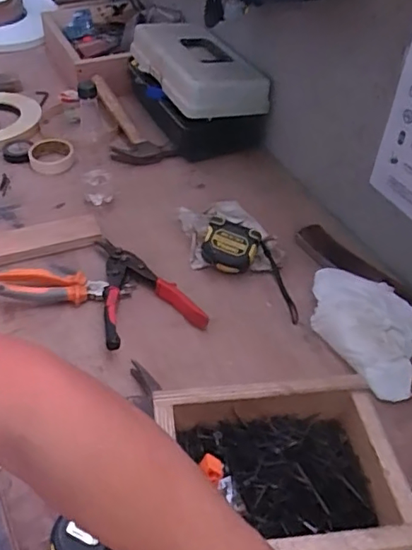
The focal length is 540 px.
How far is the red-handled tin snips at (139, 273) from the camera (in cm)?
78.2
